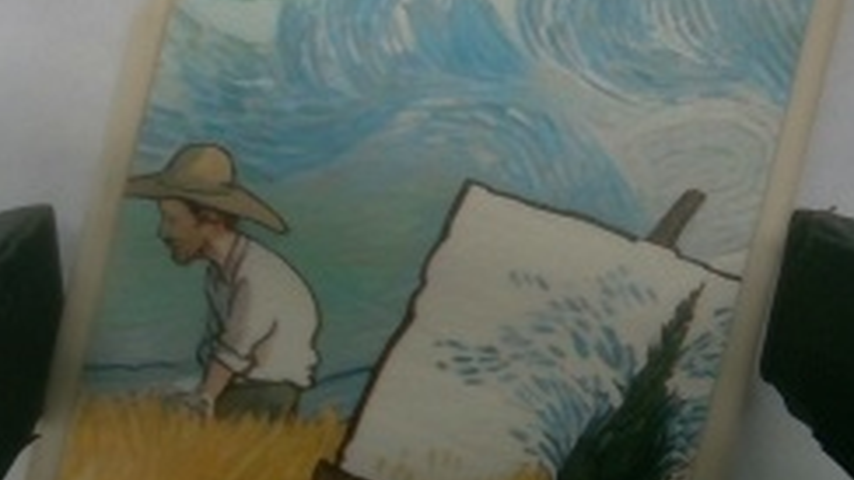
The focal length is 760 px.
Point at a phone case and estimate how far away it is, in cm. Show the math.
Position in the image: (460, 138)
Edges: (123, 98), (776, 260)
Apparent size = sqrt((776 - 123)**2 + (260 - 98)**2) = 673 px
Physical size ~ 7.5 cm
Depth = focal length * physical size / apparent size = 760 * 7.5 / 673 = 8.5 cm
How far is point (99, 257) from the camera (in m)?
0.085
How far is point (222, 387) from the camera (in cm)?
8.2
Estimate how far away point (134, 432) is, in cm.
8.3
